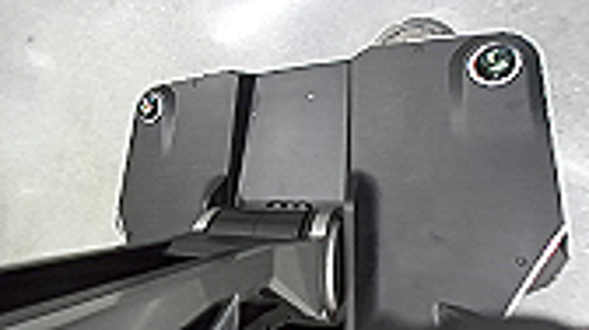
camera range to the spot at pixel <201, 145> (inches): 20.9
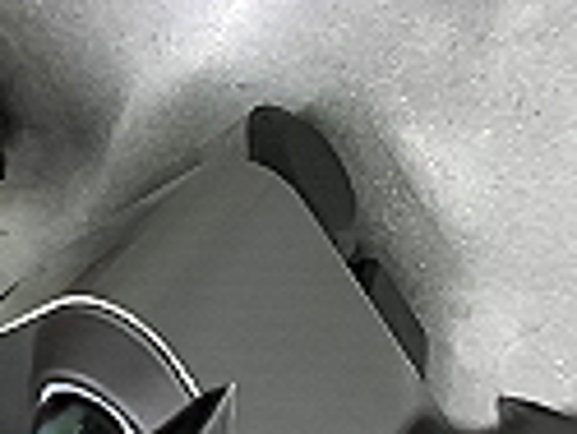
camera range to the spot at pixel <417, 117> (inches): 13.8
